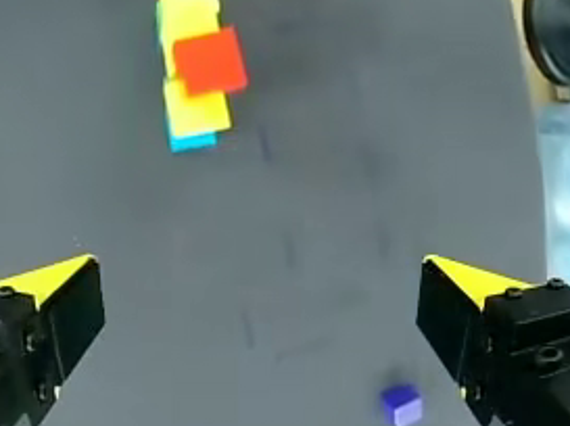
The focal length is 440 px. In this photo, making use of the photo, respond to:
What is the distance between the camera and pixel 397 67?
35.4 centimetres

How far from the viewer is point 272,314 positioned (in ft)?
1.17

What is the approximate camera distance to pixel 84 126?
0.958 feet

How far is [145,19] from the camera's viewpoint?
0.29 meters

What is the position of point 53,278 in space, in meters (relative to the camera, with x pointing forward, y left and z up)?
(0.093, 0.053, -0.018)

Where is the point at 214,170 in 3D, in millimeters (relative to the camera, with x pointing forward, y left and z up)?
(324, 53, 31)

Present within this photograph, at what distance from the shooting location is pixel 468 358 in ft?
0.29

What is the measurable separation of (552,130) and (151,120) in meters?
1.19

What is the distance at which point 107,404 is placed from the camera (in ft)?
1.08

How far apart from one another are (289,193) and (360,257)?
8.5cm

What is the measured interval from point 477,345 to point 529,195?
40.2 cm

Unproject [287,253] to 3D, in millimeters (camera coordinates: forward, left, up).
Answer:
(351, -2, -33)

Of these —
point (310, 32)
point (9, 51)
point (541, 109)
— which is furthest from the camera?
point (541, 109)

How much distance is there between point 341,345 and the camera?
380 millimetres

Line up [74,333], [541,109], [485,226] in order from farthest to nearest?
[541,109] > [485,226] > [74,333]

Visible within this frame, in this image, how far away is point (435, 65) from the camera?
0.36 metres

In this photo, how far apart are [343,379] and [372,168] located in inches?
7.68

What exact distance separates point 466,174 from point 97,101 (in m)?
0.33

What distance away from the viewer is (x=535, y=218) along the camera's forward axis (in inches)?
16.89

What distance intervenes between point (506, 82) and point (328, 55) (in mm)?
197

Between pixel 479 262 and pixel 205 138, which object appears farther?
pixel 479 262

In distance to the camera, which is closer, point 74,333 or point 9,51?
point 74,333

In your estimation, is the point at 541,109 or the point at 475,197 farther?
the point at 541,109
